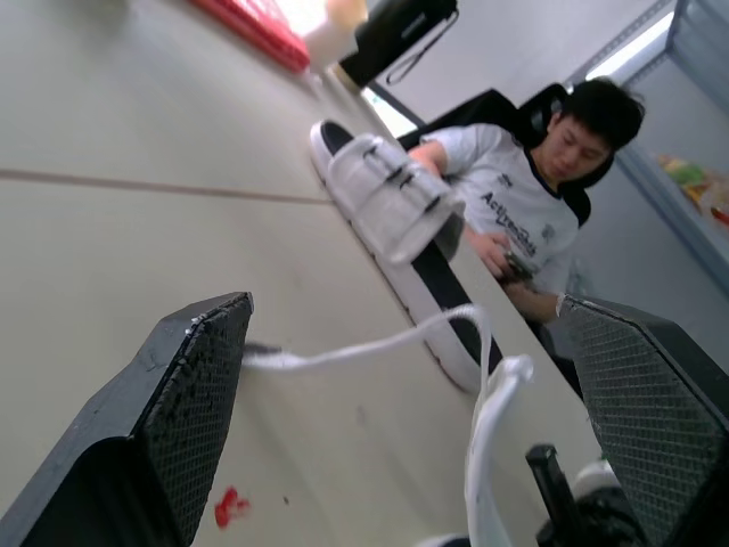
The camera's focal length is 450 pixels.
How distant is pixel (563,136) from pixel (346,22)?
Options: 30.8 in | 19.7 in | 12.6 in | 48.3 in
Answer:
30.8 in
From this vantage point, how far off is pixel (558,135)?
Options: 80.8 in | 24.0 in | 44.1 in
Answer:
44.1 in
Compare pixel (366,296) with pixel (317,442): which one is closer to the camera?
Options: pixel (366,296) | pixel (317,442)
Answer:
pixel (317,442)
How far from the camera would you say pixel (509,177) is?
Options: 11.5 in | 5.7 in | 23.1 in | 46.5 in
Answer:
46.5 in
